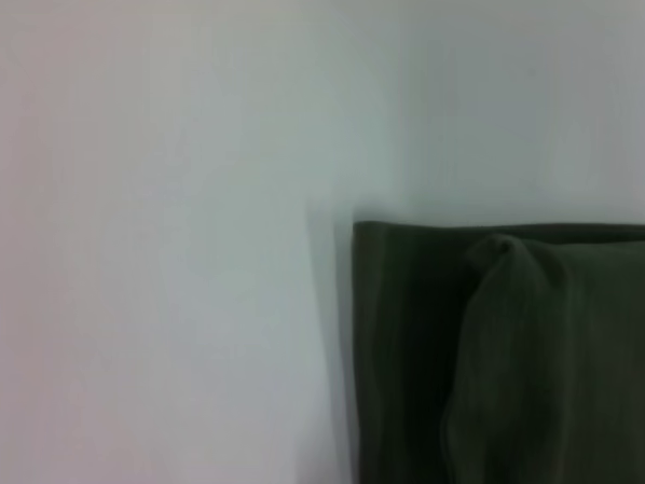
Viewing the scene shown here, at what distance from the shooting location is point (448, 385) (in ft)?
0.698

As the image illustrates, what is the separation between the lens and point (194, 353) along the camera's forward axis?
0.618ft

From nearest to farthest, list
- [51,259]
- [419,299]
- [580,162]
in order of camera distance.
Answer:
[51,259], [419,299], [580,162]

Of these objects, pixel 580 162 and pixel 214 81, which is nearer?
pixel 214 81

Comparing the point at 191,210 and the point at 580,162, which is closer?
the point at 191,210

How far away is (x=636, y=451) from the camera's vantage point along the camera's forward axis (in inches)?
9.26

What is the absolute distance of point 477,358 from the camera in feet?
0.676

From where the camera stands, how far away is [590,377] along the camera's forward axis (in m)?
0.230

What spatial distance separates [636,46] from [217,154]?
19.5 centimetres

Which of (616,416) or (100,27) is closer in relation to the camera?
(100,27)

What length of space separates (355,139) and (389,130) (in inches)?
0.56

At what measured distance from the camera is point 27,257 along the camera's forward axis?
17.5 centimetres

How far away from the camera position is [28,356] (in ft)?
0.562

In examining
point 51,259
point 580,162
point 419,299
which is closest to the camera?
point 51,259

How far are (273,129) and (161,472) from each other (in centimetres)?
10.7

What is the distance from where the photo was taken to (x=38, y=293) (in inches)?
6.88

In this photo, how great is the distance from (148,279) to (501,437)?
0.391 feet

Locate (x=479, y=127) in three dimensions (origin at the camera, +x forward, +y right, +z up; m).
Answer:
(0.244, 0.058, 0.042)

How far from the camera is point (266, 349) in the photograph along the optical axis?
0.197 m

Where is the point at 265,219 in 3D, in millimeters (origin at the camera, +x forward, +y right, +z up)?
(204, -18, 7)

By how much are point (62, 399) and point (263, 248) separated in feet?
0.229

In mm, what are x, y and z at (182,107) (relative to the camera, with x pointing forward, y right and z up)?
(200, -42, 41)

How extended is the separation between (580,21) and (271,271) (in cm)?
17.4
